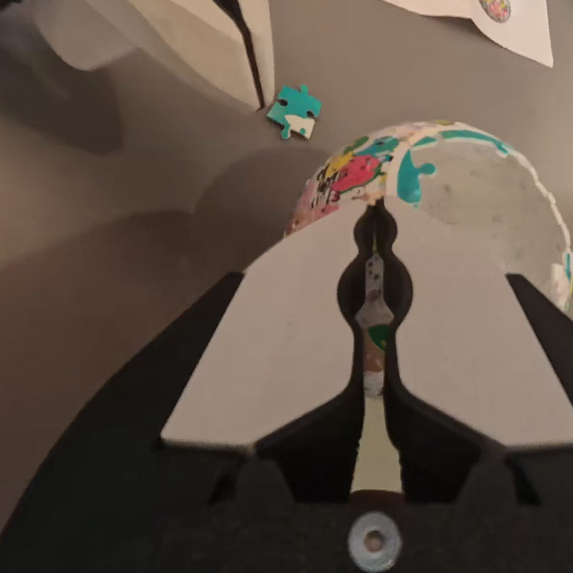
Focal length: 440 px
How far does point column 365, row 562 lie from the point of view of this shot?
approx. 5.5 centimeters
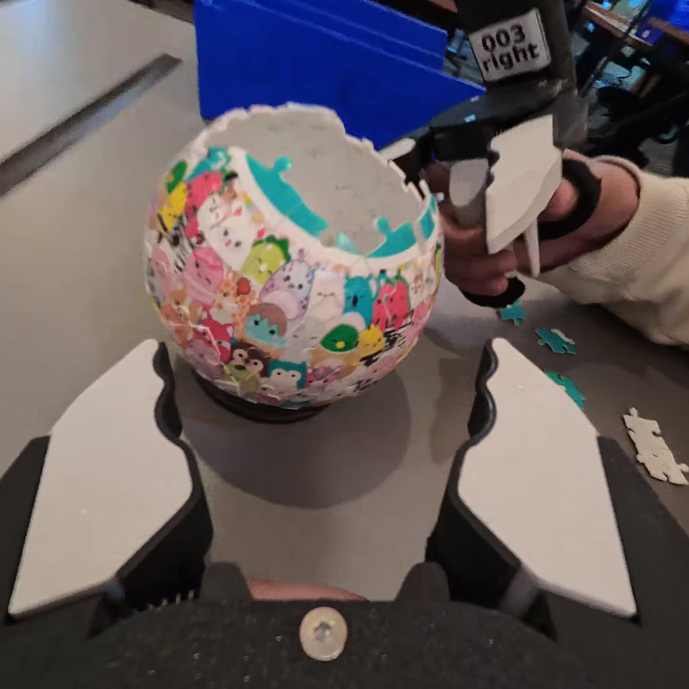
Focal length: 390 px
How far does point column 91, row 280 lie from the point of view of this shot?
approx. 22.6 centimeters
